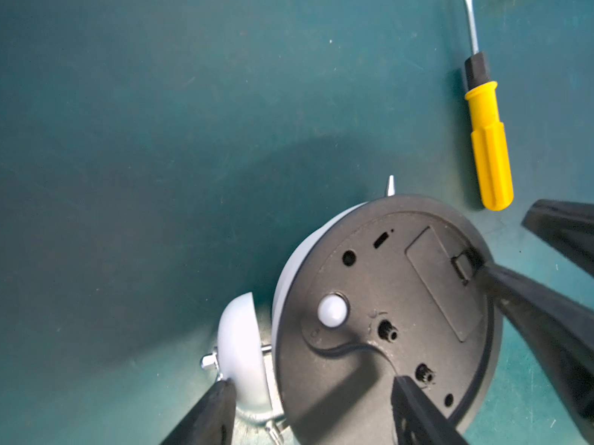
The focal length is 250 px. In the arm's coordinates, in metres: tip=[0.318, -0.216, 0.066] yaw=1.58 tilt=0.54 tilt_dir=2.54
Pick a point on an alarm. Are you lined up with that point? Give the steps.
Alarm: at (369, 274)
Spot straight below the gripper: (315, 379)
Offset right in the image ≈ 0.023 m
Offset up in the image ≈ 0.036 m
Image right, in the arm's axes = (cos(yaw), sin(yaw)) = (cos(1.58), sin(1.58)) = (-0.009, 1.000)
Image up, in the arm's axes = (-sin(yaw), cos(yaw)) = (-1.000, -0.009)
Move = offset right × image right + offset up × image up = 0.023 × (-0.009, 1.000) + 0.036 × (-1.000, -0.009) = (-0.036, 0.023) m
Target = tip + move = (0.318, -0.216) + (-0.036, 0.023) = (0.282, -0.193) m
Distance to move = √((-0.036)² + 0.023²) = 0.043 m
Lined up (within 0.02 m)? 0.043 ≥ 0.02, so no
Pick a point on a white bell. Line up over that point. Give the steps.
White bell: at (237, 345)
Spot straight below the gripper: (315, 379)
Offset right in the image ≈ -0.028 m
Offset up in the image ≈ 0.010 m
Image right, in the arm's axes = (cos(yaw), sin(yaw)) = (cos(1.58), sin(1.58)) = (-0.009, 1.000)
Image up, in the arm's axes = (-sin(yaw), cos(yaw)) = (-1.000, -0.009)
Move = offset right × image right + offset up × image up = -0.028 × (-0.009, 1.000) + 0.010 × (-1.000, -0.009) = (-0.010, -0.028) m
Target = tip + move = (0.318, -0.216) + (-0.010, -0.028) = (0.308, -0.244) m
Distance to move = √((-0.010)² + (-0.028)²) = 0.030 m
Already lined up (within 0.02 m)? 0.030 ≥ 0.02, so no
